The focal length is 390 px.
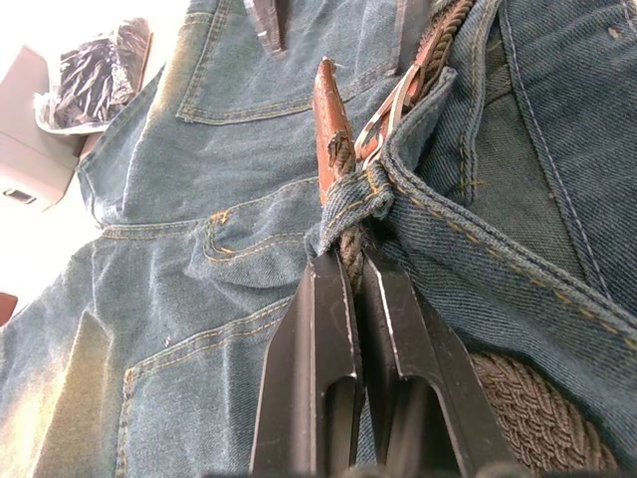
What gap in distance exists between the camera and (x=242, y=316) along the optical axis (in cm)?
18.8

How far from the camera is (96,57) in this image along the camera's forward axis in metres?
0.474

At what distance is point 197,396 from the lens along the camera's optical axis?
0.614 ft

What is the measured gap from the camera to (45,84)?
47.9 cm

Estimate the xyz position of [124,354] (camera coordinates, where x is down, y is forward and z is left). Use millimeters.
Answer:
(72, 241, 120)

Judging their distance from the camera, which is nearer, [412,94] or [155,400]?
[412,94]

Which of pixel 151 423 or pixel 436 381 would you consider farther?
pixel 151 423

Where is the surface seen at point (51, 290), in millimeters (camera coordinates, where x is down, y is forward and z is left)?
(46, 341, 235)

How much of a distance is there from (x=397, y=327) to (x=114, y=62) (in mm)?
524

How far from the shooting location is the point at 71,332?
0.966ft

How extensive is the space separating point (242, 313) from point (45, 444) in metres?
0.165

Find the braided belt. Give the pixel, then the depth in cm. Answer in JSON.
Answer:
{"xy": [541, 407], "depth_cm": 8.5}

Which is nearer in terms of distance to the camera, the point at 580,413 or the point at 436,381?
the point at 436,381

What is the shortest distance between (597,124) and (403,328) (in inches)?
4.17

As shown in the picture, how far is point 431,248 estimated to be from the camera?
0.282 feet

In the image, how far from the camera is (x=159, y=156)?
0.951 ft

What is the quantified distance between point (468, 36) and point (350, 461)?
0.471ft

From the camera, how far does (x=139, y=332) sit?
9.43 inches
